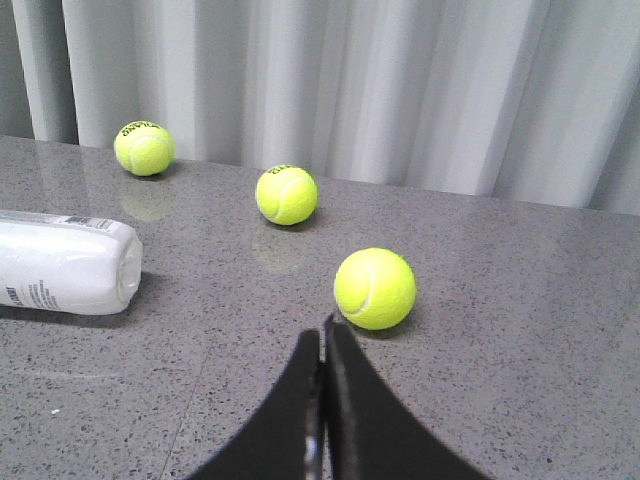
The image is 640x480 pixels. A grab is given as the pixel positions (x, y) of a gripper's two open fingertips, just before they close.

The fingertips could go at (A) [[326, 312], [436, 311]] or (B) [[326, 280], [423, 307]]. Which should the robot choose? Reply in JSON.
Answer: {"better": "B", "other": "slips"}

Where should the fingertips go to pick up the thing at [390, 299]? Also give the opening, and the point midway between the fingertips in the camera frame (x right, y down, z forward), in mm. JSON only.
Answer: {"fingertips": [[321, 289], [427, 292]], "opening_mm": 90, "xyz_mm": [48, 51, 404]}

